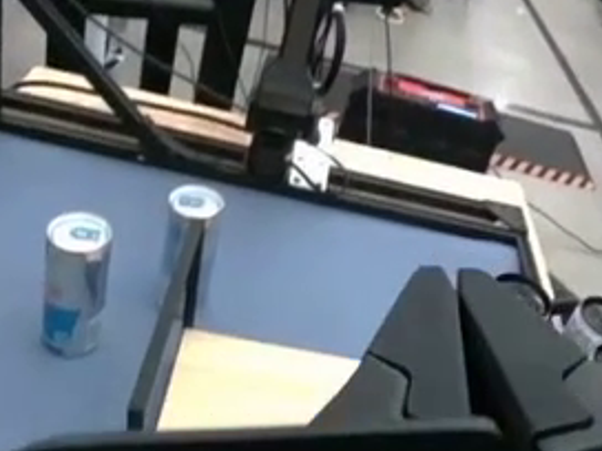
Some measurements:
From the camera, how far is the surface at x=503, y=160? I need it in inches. Estimated at 115.3 in.
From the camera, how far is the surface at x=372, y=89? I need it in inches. Estimated at 88.2 in.
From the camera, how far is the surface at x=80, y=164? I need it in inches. Estimated at 36.5 in.
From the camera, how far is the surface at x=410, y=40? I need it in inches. Estimated at 142.5 in.
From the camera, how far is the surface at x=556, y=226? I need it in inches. Estimated at 103.5 in.
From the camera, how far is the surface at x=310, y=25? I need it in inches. Estimated at 35.2 in.
